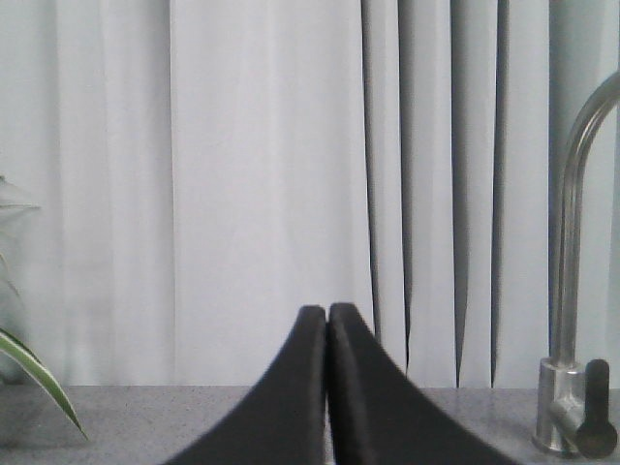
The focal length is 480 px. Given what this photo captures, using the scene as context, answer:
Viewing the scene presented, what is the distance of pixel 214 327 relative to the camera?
2.082 feet

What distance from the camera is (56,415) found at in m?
0.558

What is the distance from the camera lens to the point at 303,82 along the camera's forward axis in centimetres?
61.1

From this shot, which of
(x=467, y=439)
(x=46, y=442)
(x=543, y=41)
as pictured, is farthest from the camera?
(x=543, y=41)

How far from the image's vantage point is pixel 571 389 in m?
0.485

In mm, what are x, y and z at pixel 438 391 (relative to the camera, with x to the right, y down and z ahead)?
(183, 235, 628)

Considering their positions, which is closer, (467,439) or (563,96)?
(467,439)

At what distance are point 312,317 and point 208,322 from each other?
0.556m

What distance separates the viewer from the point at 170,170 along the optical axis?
2.015 ft

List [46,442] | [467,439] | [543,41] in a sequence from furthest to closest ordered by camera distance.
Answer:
[543,41] > [46,442] > [467,439]

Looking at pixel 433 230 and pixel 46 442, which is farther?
pixel 433 230

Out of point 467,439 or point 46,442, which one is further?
point 46,442

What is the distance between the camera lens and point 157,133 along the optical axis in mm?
609

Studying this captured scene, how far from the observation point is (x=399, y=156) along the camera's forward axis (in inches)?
24.30

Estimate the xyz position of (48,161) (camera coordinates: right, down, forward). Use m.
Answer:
(-0.323, -0.065, 0.629)

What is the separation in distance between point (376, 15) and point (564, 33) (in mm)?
244

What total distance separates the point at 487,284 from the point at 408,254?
107 millimetres

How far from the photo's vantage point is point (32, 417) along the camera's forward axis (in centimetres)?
55.2

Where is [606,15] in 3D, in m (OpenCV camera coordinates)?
(0.385, -0.244, 0.600)

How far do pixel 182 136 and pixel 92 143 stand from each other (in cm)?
11.8

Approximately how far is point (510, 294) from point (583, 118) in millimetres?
287

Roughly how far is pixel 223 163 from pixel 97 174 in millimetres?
163

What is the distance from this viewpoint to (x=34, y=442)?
0.502 m
